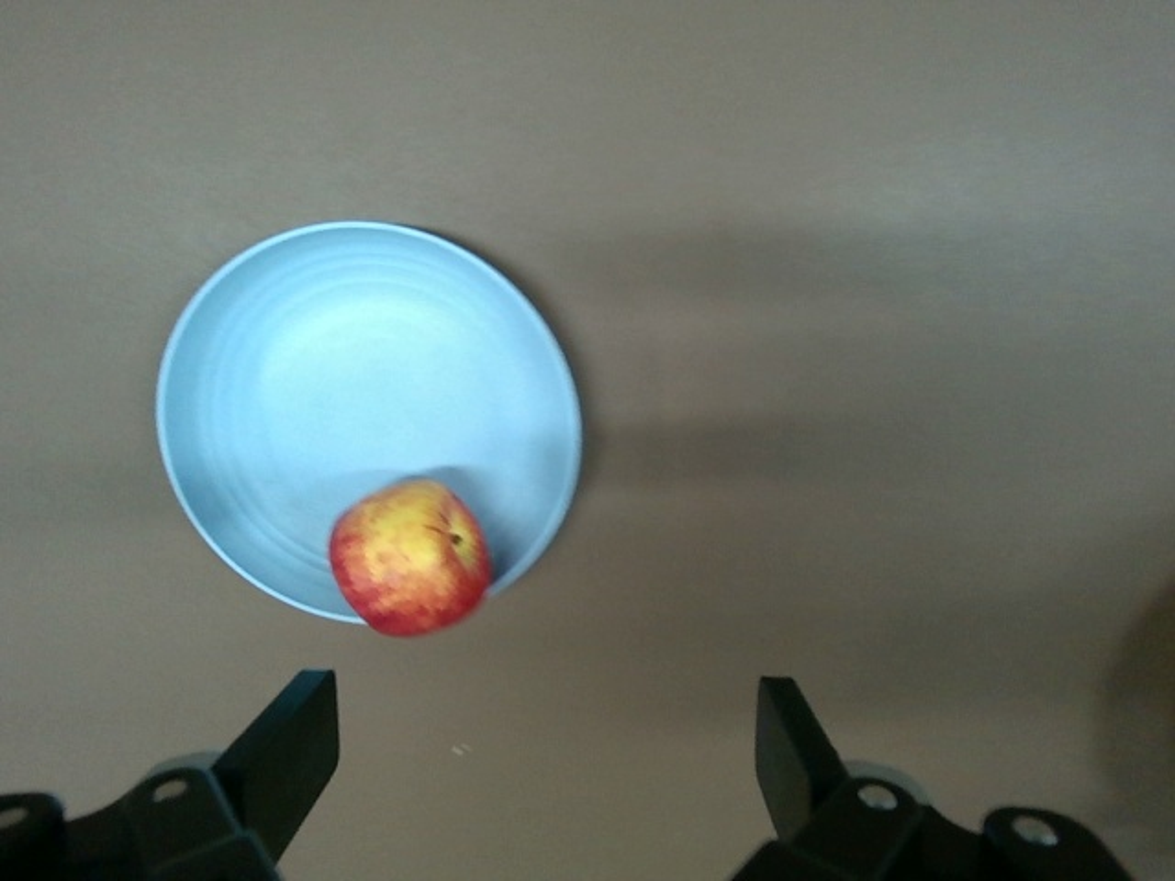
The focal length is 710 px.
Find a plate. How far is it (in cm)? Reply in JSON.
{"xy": [351, 386], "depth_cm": 35.3}
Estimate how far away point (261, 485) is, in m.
0.362
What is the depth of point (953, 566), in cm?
40.4
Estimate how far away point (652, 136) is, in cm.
33.4
